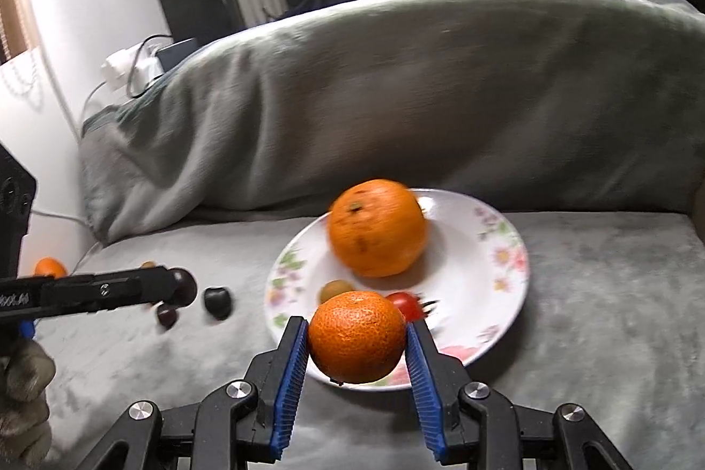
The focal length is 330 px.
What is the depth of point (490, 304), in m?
0.187
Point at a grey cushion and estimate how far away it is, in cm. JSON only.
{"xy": [625, 325], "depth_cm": 15.9}
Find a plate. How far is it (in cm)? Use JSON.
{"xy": [474, 264], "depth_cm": 22.6}
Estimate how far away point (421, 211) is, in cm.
23.1
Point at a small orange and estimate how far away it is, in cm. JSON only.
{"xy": [357, 332], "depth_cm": 10.8}
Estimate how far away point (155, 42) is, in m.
0.364
